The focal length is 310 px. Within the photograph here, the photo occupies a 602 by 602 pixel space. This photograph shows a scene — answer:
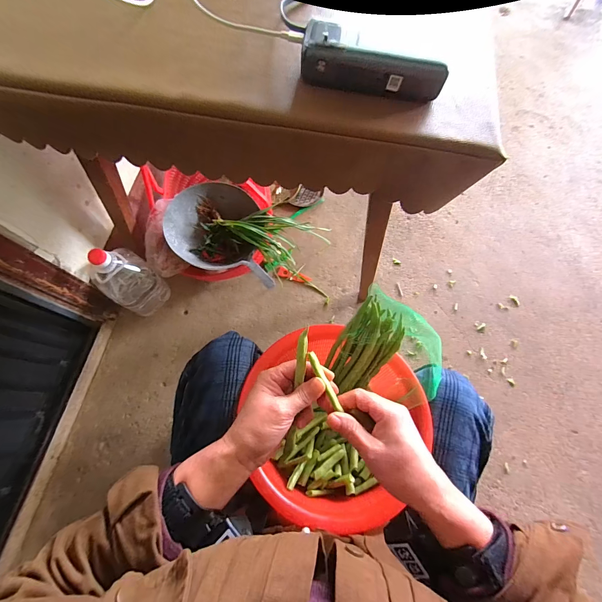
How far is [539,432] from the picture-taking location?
800 mm

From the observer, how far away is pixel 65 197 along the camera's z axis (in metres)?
0.638

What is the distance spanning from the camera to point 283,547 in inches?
8.49

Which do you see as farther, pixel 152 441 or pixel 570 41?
pixel 570 41

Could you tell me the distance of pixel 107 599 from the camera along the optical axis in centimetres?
19.2

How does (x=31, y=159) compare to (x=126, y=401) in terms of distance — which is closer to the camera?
(x=31, y=159)

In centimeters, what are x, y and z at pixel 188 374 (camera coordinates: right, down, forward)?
(-16.4, 10.7, 44.7)

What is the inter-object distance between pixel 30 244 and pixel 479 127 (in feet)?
2.463

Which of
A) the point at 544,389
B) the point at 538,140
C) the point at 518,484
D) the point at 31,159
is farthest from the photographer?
the point at 538,140

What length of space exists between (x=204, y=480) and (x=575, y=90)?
5.710ft

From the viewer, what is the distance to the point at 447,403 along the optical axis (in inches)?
16.29

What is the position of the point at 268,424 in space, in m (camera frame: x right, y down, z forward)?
(-0.031, 0.116, 0.289)

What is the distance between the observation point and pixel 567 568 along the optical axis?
0.240 meters

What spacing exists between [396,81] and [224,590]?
1.527 feet

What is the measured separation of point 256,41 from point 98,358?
0.801 metres

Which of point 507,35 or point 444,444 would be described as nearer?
point 444,444

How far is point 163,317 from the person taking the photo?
863 mm

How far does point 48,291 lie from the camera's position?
637 mm

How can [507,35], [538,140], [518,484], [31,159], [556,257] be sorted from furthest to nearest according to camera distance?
[507,35] > [538,140] > [556,257] > [518,484] > [31,159]

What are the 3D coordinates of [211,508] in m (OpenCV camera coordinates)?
(-0.083, 0.192, 0.286)

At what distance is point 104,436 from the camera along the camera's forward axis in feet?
2.517

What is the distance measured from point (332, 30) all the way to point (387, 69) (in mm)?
72

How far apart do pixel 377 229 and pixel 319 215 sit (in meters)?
0.412
